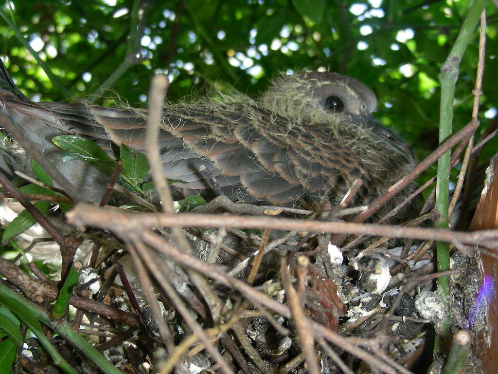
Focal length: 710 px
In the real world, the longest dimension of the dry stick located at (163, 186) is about 7 cm.
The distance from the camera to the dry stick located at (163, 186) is 20 cm.
